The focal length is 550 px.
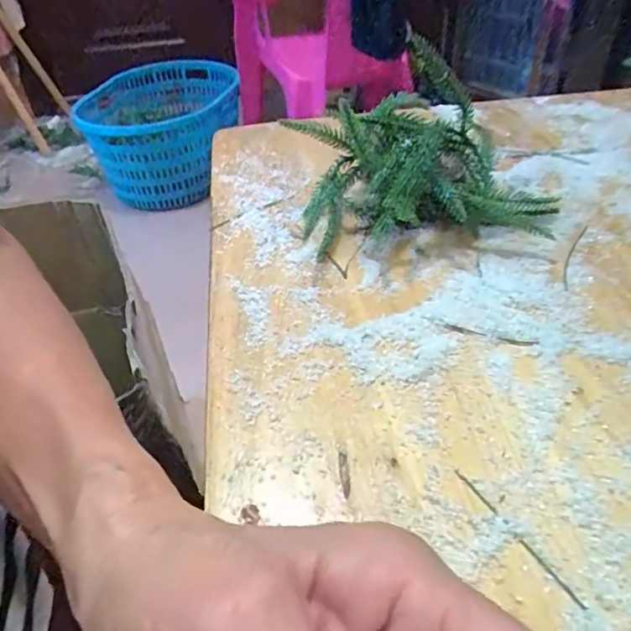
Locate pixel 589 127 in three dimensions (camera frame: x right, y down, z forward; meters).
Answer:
(0.232, -0.159, 0.466)

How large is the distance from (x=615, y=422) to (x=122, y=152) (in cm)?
175.2

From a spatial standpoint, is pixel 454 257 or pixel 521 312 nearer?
pixel 521 312

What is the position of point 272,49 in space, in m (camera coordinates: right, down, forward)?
(-0.134, -0.826, 1.705)

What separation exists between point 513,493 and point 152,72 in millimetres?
2270

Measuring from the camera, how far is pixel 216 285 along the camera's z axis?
0.335m

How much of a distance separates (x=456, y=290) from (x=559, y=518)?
0.449 ft

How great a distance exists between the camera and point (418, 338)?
0.286 meters

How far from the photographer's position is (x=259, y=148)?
0.471 m

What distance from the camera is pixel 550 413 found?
0.814 ft

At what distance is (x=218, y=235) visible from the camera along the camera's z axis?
1.232ft

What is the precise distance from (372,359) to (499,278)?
0.095 meters

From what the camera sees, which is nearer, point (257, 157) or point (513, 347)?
point (513, 347)

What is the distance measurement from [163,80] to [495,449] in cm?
223.7

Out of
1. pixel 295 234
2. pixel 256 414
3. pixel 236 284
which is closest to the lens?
pixel 256 414

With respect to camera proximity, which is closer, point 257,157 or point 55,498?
point 55,498

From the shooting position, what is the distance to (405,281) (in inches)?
12.78

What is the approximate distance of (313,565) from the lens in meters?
0.121

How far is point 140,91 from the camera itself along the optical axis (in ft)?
7.129

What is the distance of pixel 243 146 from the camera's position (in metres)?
0.475

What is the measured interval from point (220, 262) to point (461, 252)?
152mm

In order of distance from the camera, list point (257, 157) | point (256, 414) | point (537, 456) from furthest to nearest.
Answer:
1. point (257, 157)
2. point (256, 414)
3. point (537, 456)

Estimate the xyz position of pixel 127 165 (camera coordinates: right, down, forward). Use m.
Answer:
(-0.602, -0.479, 1.759)
